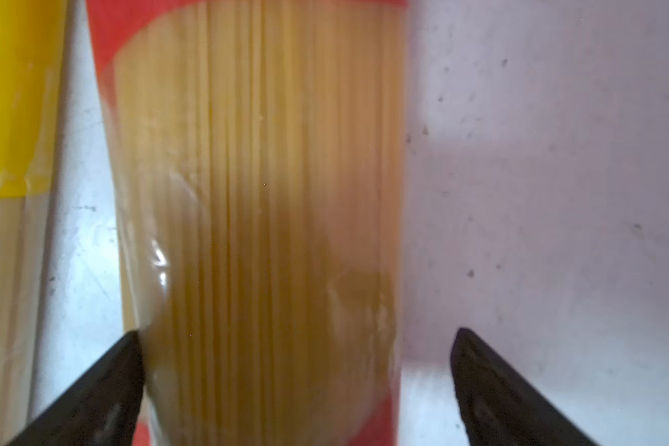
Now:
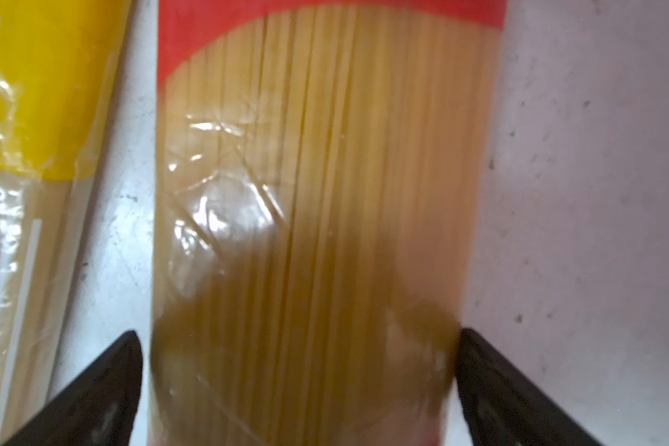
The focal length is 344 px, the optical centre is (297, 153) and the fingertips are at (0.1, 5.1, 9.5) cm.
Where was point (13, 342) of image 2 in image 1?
out of view
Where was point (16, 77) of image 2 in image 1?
out of view
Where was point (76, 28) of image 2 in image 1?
[9, 48]
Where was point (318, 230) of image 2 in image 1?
[250, 210]
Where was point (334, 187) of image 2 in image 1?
[260, 167]
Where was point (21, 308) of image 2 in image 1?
out of view
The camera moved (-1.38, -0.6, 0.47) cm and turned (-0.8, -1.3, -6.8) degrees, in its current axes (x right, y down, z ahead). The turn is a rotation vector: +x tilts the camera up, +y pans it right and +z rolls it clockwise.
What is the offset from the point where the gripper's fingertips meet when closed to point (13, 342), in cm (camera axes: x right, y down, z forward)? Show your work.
Same point in image 1: out of view, so can't triangulate
Depth ≈ 9.5 cm
Right of the camera ≈ -7.9 cm
Down from the camera ≈ 4.9 cm
From the fingertips = (right, down, depth) − fingertips = (-7.9, 4.9, 9.5) − (0.1, 5.1, 9.5) = (-8.0, -0.2, 0.0) cm
Is that point where the fingertips would close? no
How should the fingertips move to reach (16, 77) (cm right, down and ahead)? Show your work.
Same point in image 1: out of view, so can't triangulate
Depth ≈ 8.2 cm
Right of the camera = (x − centre x) × depth / focal length = (16 − 297) × 8.2 / 344 = -6.7 cm
Down from the camera = (y − centre y) × depth / focal length = (77 − 153) × 8.2 / 344 = -1.8 cm
From the fingertips = (right, down, depth) − fingertips = (-6.7, -1.8, 8.2) − (0.1, 5.1, 9.5) = (-6.8, -6.9, -1.3) cm
Is that point where the fingertips would close? no
